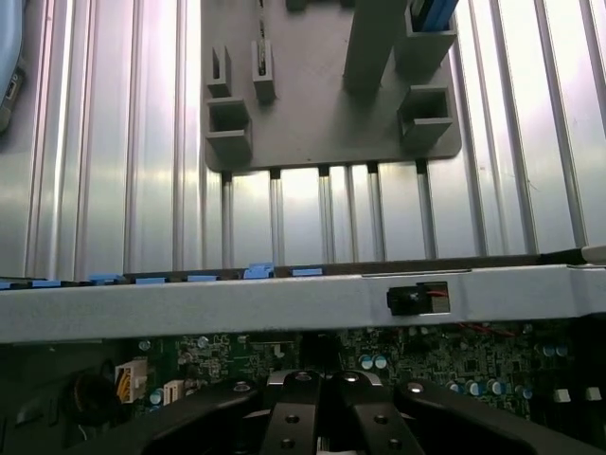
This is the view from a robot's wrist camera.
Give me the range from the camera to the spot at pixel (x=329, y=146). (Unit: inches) Roughly 11.9 inches from the viewpoint.
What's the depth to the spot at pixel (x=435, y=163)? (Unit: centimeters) Depth: 30.3 centimeters.
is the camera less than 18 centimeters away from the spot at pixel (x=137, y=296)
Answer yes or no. yes
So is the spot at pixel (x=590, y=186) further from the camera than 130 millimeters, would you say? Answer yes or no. yes
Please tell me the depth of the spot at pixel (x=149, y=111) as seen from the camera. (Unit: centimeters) It's about 31.7 centimeters away.
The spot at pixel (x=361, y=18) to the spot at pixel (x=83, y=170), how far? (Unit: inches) Looks like 9.7 inches.
